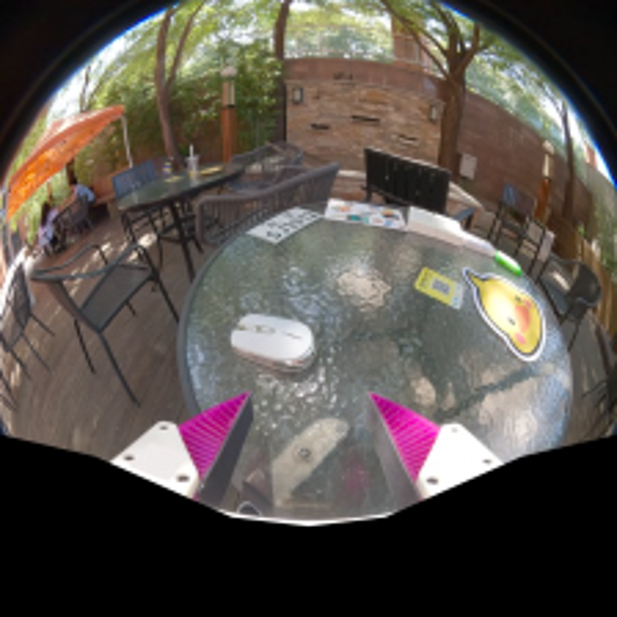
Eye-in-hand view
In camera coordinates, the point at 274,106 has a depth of 2.646 m.
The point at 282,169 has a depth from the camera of 1.193 m.
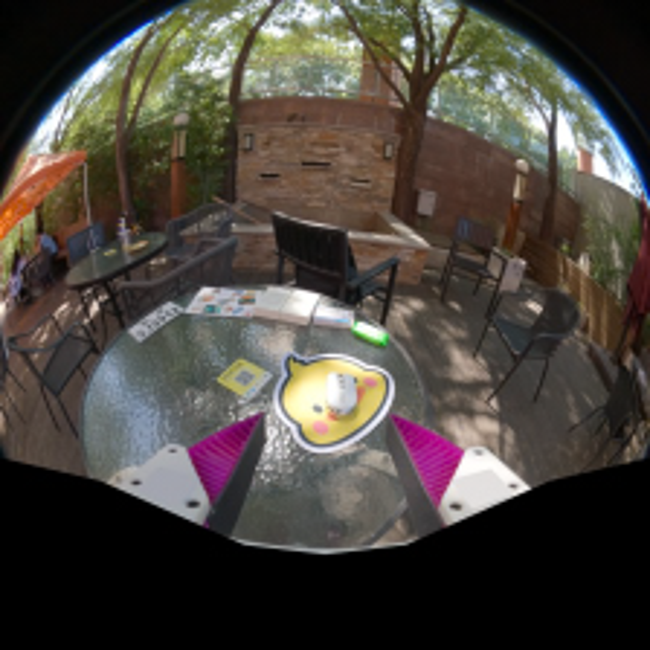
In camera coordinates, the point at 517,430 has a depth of 1.143 m.
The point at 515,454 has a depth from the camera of 1.011 m.
